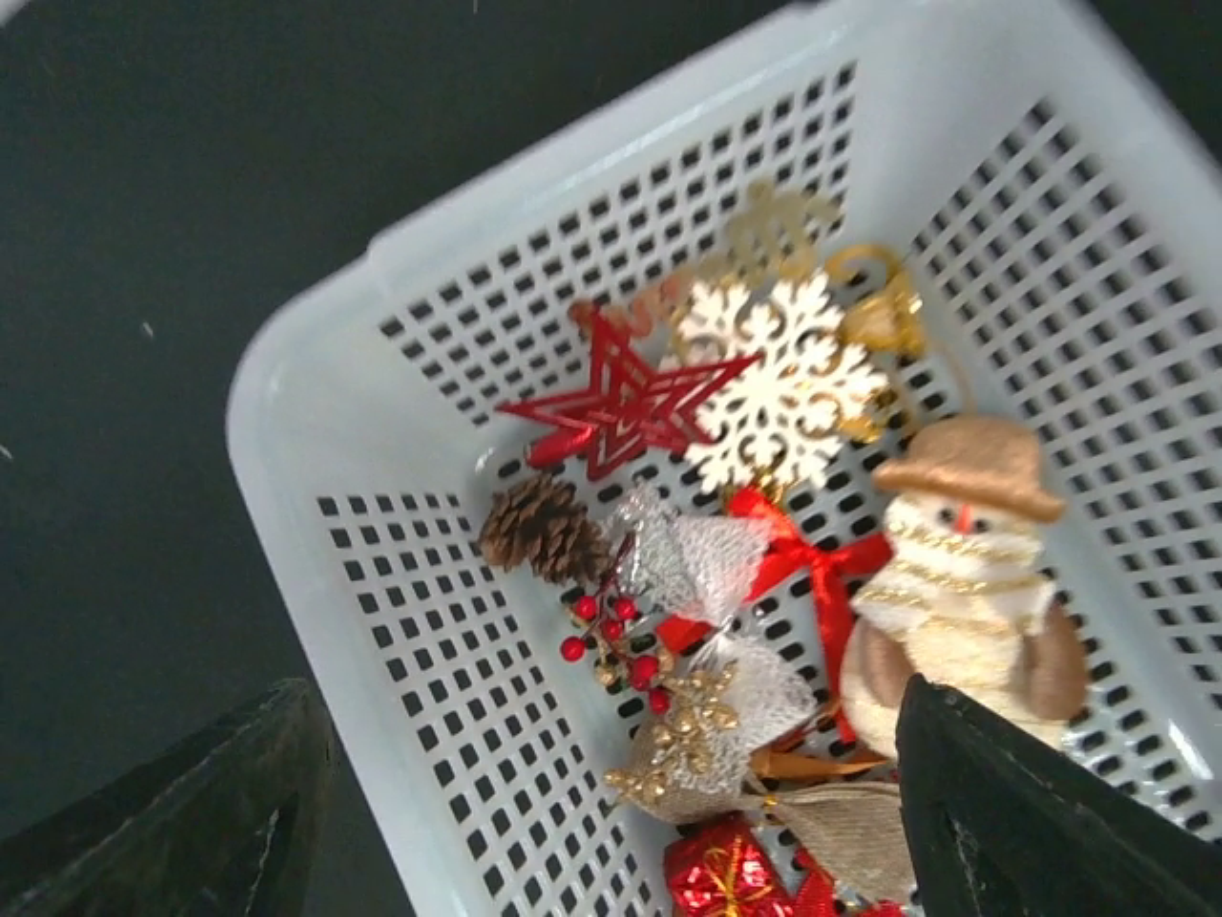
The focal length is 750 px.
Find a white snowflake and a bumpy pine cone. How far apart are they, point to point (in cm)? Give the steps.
White snowflake: pixel (774, 419), depth ≈ 27.8 cm
Bumpy pine cone: pixel (537, 526), depth ≈ 26.9 cm
Gap across the image ≈ 9.5 cm
Depth gap = 27.8 − 26.9 = 0.9 cm
Total distance = √(gap across the image² + depth gap²) = √(9.5² + 0.9²) = 9.5 cm
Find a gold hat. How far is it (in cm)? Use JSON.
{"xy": [978, 459], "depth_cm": 26.7}
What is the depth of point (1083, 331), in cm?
23.5
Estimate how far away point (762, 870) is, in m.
0.24
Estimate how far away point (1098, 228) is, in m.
0.21
